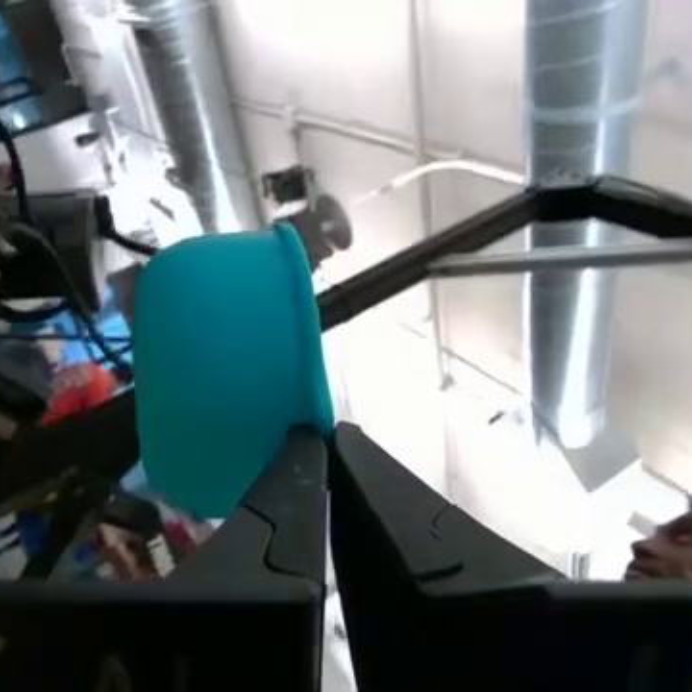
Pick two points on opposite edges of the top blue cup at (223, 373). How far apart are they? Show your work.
Physical span: about 3.5 cm
Edges: (136, 386), (324, 360)
Apparent span = sqrt((324 - 136)^2 + (386 - 360)^2) = 190 px
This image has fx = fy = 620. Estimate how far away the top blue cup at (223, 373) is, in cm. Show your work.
Depth = focal length * physical span / apparent span = 620 * 3.5 / 190 = 11.4 cm
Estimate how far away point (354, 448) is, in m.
0.093
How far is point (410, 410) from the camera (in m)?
3.953
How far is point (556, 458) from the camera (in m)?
2.578
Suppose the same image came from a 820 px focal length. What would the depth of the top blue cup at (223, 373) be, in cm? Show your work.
Depth = focal length * physical span / apparent span = 820 * 3.5 / 190 = 15.1 cm
